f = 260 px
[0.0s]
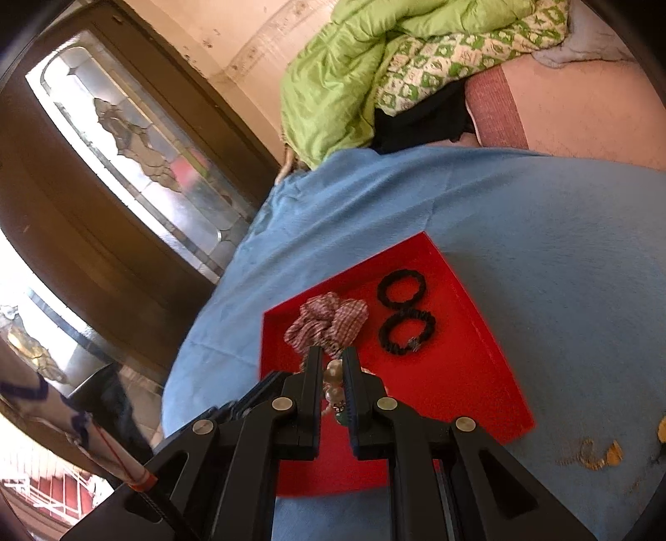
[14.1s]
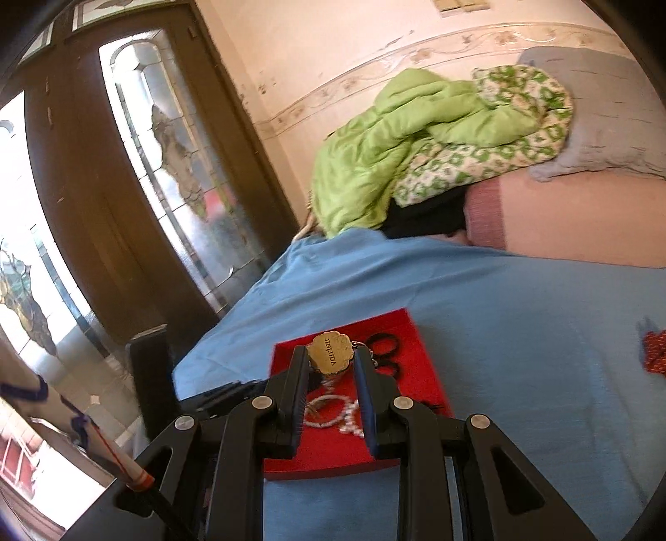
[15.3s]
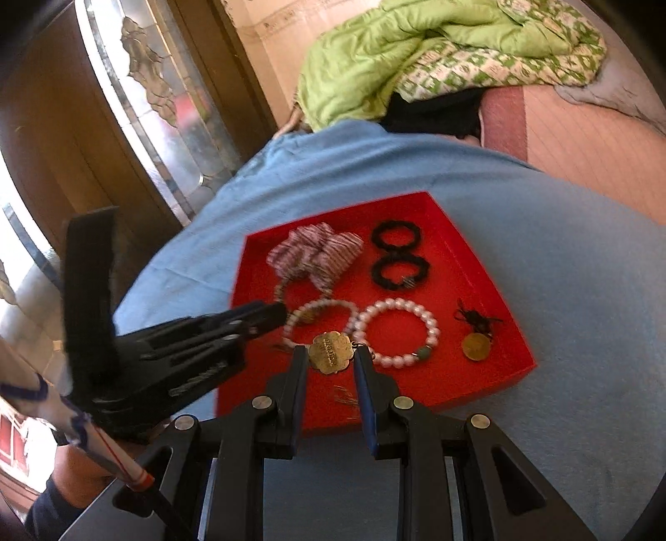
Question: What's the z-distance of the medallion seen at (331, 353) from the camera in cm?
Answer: 12.4

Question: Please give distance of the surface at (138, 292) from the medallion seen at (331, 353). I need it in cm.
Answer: 43.0

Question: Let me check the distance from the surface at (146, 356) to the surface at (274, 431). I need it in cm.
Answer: 9.3

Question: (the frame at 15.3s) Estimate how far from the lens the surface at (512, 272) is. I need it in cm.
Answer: 21.6

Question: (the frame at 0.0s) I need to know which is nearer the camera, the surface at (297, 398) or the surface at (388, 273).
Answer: surface at (297, 398)

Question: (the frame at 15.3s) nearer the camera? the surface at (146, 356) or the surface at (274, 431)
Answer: surface at (274, 431)

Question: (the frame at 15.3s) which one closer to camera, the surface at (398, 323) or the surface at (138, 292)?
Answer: surface at (398, 323)

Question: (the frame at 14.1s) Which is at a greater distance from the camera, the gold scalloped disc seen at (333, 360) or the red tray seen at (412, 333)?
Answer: red tray

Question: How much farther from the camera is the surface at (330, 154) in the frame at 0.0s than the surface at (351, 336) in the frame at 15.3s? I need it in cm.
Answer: 33.5

